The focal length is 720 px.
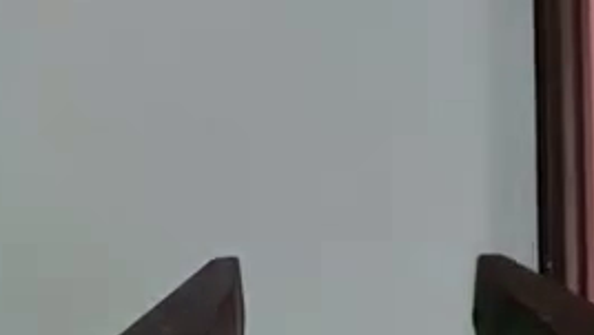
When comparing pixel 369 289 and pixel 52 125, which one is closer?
pixel 52 125

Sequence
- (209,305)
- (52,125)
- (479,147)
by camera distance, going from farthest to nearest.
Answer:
1. (479,147)
2. (52,125)
3. (209,305)

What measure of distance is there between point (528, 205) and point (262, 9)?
16.1cm

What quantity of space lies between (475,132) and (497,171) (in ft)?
0.07

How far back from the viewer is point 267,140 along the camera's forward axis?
0.970 feet

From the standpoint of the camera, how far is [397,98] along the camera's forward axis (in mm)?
327

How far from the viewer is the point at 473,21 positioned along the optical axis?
0.35m

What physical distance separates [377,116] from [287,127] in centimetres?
4.6

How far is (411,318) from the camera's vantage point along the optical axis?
0.31 m

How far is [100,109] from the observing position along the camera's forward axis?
0.27 m

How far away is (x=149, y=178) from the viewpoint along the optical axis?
27.2 centimetres

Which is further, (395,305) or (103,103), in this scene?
(395,305)

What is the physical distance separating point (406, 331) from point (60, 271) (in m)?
0.15

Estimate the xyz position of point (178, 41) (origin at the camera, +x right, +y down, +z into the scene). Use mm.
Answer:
(-47, -50, 284)

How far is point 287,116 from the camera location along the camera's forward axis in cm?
30.1

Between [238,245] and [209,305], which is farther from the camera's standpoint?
[238,245]

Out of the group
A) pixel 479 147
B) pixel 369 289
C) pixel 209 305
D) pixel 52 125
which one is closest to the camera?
pixel 209 305

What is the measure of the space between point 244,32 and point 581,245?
0.19 m

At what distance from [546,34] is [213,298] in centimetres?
32.3

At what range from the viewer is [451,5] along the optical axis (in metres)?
0.35

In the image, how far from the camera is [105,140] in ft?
0.87

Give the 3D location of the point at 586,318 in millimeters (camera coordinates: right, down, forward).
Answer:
(33, 17, 81)

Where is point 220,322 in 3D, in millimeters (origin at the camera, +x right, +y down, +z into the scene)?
(-9, 18, 83)
